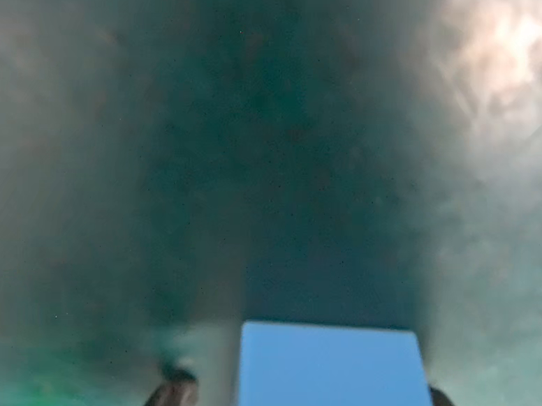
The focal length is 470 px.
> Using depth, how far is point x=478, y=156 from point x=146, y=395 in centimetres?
About 8.0 cm.
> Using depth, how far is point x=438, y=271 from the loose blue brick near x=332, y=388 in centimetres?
About 2.4 cm.
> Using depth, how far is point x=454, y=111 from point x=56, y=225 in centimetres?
About 5.6 cm.
